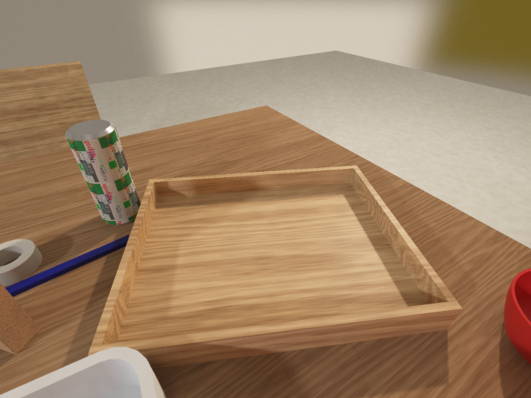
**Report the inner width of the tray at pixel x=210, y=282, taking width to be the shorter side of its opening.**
about 24.0 cm

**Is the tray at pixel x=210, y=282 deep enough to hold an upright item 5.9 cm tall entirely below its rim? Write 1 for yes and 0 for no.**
0

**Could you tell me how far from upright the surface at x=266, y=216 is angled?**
about 90°

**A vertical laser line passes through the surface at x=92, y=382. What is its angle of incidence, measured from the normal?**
about 90°

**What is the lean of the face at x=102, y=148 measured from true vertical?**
about 0°

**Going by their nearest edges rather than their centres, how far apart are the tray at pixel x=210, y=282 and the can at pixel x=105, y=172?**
about 1.2 cm

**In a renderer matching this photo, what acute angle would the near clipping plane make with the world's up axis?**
about 37°

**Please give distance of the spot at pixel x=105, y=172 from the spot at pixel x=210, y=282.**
about 18.4 cm

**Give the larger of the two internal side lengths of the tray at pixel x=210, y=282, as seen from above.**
about 30.3 cm

